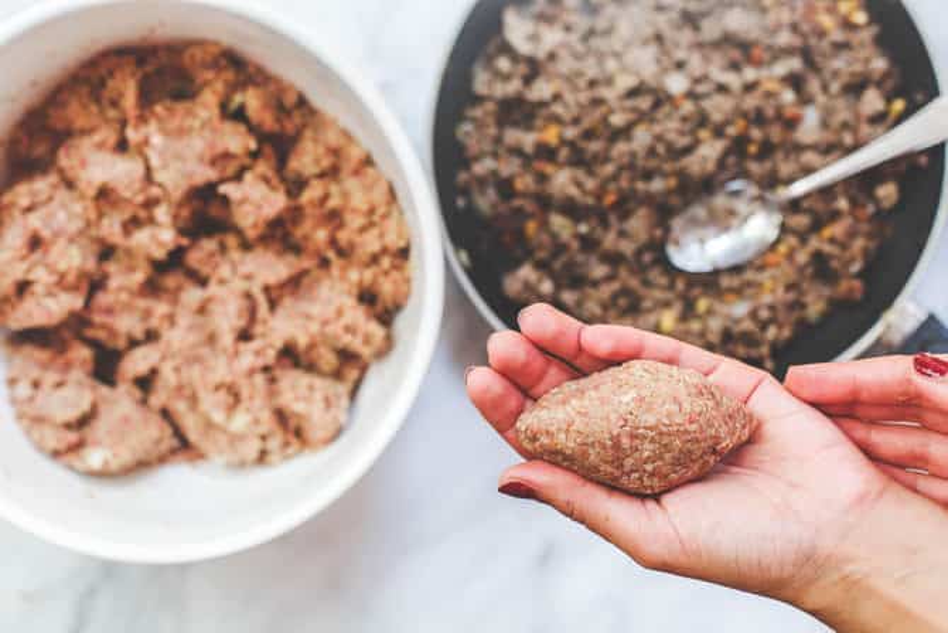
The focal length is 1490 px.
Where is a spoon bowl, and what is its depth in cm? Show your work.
Location: (725, 228)
Edges: (668, 255), (778, 203)
Size in the image = sqrt((778 - 668)^2 + (255 - 203)^2) = 122 px
Real size ≈ 6.0 cm
Distance = focal length * real size / size in the image = 1490 * 6.0 / 122 = 73.3 cm
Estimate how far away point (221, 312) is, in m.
0.684
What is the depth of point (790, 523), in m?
0.604
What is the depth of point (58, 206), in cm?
66.6
